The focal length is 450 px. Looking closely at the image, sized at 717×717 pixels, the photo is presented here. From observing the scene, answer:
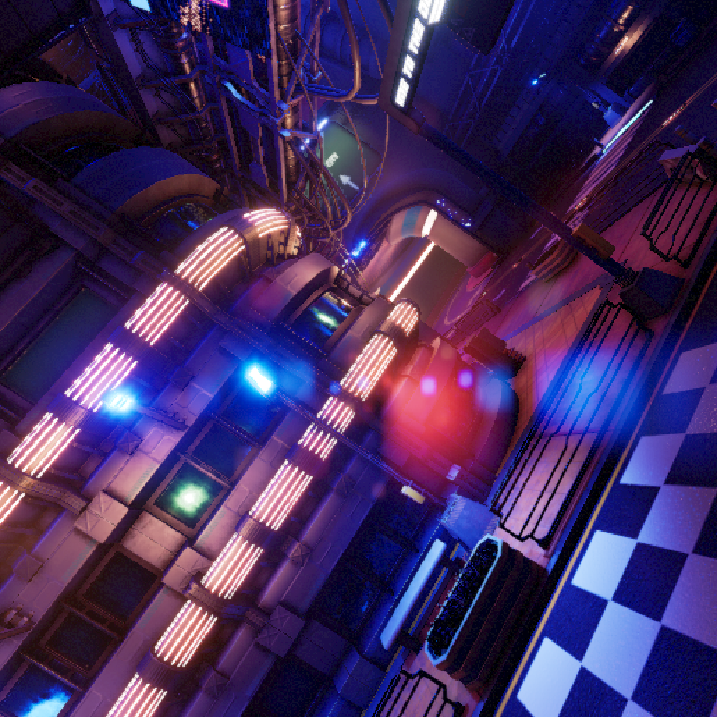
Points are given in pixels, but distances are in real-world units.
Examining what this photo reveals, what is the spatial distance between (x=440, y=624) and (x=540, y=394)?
691 cm

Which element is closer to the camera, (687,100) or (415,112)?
(415,112)

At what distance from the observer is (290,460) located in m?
10.0

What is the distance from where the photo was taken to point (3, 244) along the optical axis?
35.1ft

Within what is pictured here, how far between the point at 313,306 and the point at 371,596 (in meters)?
7.95

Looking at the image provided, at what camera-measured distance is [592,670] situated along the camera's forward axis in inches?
206

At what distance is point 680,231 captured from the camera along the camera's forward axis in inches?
412

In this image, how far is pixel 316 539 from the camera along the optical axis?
10518 mm

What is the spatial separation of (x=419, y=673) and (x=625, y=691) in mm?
3153

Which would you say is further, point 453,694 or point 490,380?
point 490,380

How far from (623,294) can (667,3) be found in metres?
25.4

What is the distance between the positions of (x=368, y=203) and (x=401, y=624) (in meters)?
33.3

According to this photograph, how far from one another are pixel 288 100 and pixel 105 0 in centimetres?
484

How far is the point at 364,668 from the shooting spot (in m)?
9.86

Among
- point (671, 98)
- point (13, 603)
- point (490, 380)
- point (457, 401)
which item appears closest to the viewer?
point (13, 603)

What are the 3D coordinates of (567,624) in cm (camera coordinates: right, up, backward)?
(308, -391, -611)

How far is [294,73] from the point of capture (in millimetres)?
12897

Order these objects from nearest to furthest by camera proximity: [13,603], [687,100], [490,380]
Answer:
[13,603], [490,380], [687,100]

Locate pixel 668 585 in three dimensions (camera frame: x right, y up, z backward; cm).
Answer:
(381, -278, -502)

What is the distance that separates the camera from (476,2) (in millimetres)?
6609

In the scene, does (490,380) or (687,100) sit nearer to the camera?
(490,380)

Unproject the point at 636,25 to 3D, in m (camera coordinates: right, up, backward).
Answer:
(16.00, 18.93, -25.47)

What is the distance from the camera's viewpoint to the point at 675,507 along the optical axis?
223 inches
